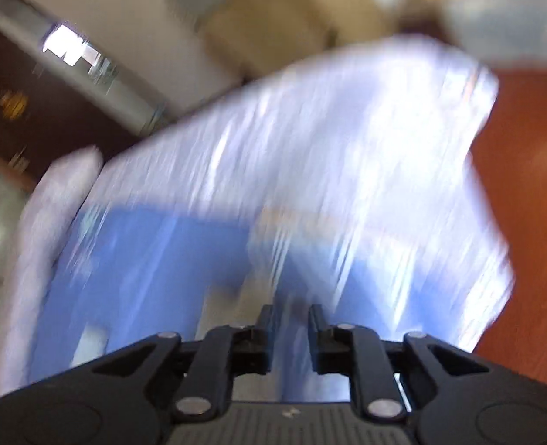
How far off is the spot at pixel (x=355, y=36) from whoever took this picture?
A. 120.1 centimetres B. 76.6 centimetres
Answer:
B
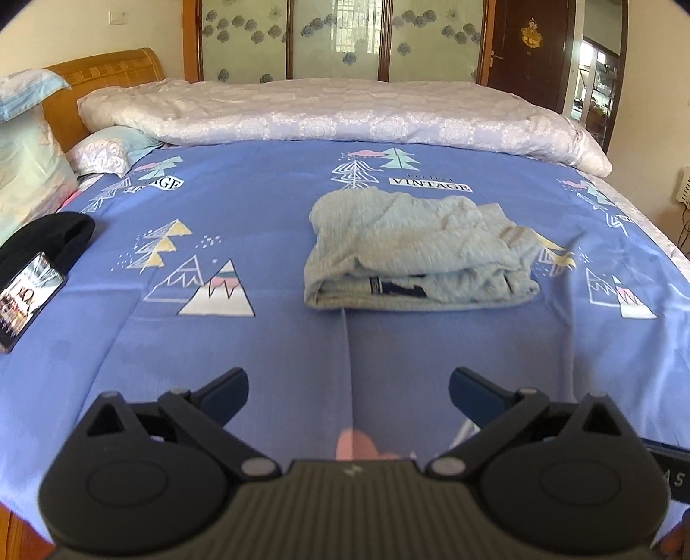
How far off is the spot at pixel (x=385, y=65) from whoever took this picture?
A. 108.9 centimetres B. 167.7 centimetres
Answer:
B
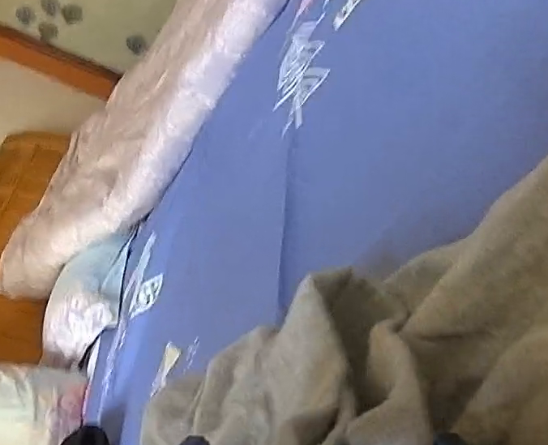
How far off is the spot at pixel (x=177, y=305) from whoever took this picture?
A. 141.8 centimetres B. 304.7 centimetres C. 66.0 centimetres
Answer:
C
